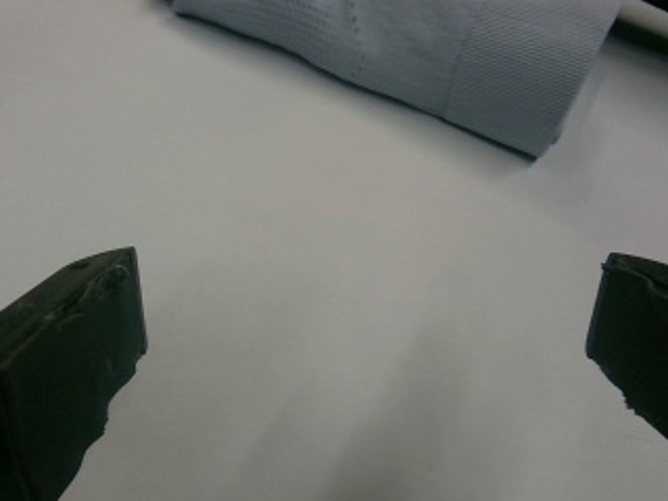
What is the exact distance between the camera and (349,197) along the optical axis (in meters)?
0.21

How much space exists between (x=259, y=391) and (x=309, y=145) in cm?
12.5

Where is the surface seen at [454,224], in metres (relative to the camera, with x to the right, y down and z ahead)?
(0.053, -0.012, 0.203)

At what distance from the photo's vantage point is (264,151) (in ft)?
0.71

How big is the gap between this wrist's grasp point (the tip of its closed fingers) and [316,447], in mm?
60

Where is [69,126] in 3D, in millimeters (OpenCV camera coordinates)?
(-125, -59, 211)

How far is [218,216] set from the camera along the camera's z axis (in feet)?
0.62

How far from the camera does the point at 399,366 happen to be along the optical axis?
15.8 centimetres

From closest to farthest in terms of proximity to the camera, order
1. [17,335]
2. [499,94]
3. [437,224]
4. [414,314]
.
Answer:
[17,335]
[414,314]
[437,224]
[499,94]

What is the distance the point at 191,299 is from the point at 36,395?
0.341 ft

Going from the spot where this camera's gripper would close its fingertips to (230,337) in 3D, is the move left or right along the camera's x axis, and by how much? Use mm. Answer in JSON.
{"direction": "left", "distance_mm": 43}

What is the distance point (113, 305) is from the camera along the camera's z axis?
0.08 metres

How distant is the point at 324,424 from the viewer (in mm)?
143

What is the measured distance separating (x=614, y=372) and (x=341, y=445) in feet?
0.28

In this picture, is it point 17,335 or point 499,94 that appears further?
point 499,94

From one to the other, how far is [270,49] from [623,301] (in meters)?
0.25

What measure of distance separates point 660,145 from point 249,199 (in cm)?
23.8

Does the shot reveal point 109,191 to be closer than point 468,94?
Yes

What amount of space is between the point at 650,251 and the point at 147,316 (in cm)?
21.8

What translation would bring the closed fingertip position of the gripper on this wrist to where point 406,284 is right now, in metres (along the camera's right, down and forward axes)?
(0.021, 0.006, 0.066)

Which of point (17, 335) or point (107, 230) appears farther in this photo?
point (107, 230)

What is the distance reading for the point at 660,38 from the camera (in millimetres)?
354

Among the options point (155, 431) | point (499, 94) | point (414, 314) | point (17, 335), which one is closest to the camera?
point (17, 335)

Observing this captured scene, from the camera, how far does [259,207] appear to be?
0.640ft

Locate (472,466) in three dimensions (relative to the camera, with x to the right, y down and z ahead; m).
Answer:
(0.043, 0.067, 0.141)

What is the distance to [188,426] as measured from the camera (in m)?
0.14

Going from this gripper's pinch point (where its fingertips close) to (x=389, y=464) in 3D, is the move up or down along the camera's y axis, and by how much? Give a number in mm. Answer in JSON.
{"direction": "down", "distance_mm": 58}
